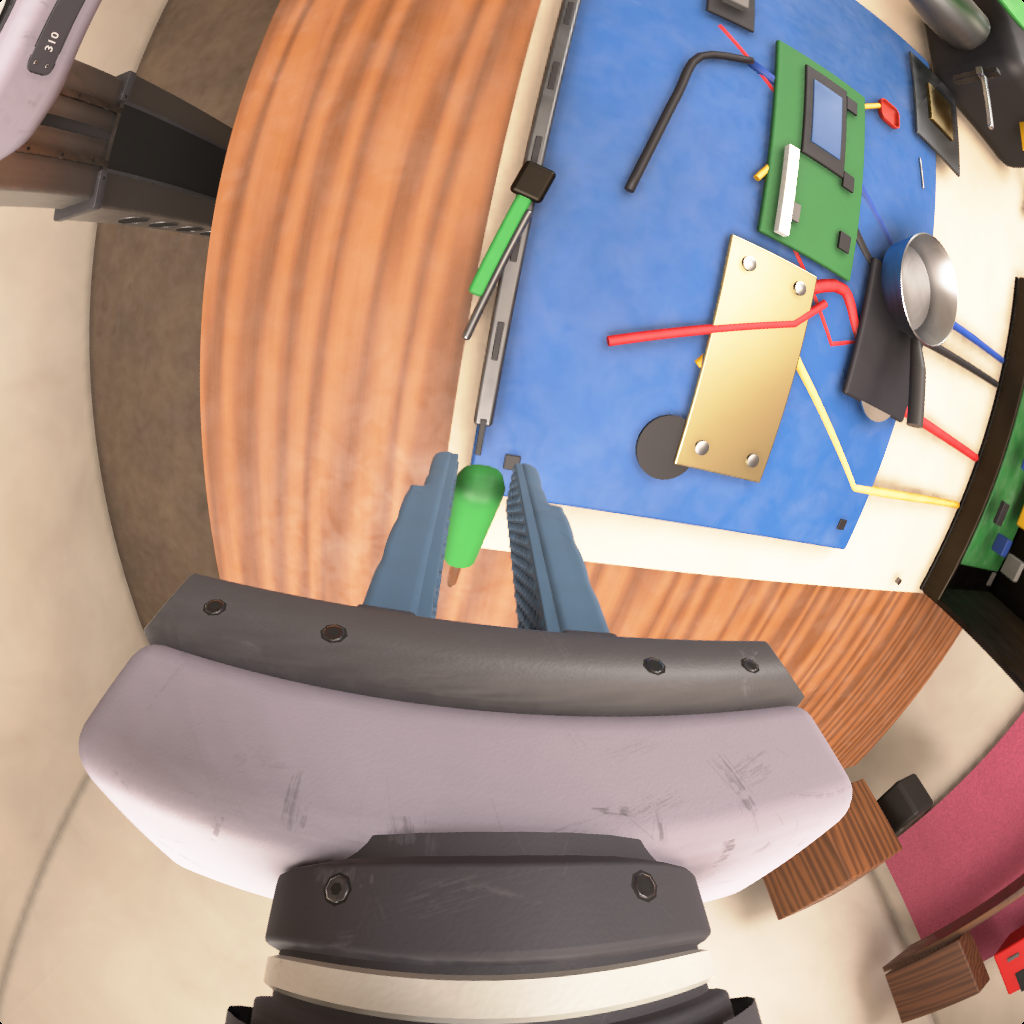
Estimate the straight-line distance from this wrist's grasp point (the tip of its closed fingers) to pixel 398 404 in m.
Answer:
0.25

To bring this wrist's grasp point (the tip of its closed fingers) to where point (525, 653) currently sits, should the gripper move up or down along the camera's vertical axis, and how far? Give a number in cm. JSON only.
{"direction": "down", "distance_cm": 4.0}

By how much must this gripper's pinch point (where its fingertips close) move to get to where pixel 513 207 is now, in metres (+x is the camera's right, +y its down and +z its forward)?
(0.015, -0.239, 0.095)

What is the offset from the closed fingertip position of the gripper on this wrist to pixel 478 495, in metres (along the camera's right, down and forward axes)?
(-0.002, 0.007, 0.003)

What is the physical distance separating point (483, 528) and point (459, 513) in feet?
0.08

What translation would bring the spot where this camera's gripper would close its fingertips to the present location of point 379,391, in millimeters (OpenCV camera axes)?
(-119, -107, 206)

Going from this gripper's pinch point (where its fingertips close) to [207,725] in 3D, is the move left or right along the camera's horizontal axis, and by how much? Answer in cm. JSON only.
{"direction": "left", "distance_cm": 2.7}

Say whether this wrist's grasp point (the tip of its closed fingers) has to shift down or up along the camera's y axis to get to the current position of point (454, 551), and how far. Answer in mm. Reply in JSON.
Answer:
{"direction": "down", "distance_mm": 42}

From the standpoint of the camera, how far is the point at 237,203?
308mm

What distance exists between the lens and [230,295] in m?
0.35

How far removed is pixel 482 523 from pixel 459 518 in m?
0.01

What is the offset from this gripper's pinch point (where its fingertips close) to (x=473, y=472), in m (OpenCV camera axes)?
(-0.005, -0.005, 0.004)

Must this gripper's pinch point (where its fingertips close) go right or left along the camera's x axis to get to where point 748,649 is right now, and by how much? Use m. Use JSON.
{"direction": "right", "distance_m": 0.067}

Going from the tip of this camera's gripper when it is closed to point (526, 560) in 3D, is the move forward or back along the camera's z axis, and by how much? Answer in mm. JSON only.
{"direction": "back", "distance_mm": 72}

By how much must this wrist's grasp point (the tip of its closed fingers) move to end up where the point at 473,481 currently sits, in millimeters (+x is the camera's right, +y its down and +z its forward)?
(-5, 0, 2)

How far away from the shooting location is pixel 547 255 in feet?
1.13

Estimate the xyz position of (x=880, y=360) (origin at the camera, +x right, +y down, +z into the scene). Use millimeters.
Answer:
(449, -184, 373)

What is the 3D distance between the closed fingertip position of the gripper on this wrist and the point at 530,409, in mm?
218

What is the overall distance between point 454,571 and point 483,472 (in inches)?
7.53

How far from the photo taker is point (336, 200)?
1.061 feet
